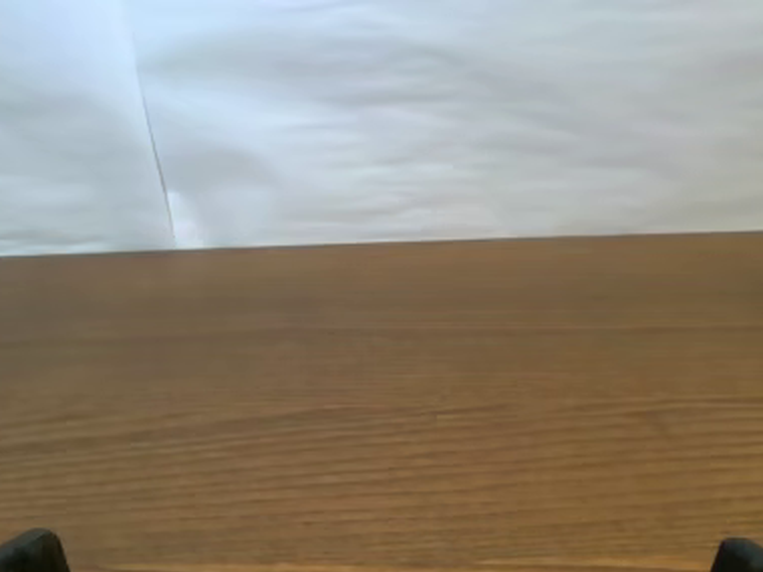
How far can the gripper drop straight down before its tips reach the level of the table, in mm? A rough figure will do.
166

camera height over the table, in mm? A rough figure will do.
246

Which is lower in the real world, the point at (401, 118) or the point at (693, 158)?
point at (693, 158)

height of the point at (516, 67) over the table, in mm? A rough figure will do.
150

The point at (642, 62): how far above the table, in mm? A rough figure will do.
150

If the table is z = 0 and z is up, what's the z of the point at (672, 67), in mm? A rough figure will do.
145

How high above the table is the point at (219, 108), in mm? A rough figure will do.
129

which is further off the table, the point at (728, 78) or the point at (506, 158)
point at (728, 78)

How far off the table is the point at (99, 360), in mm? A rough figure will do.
0

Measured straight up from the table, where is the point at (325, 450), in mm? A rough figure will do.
0

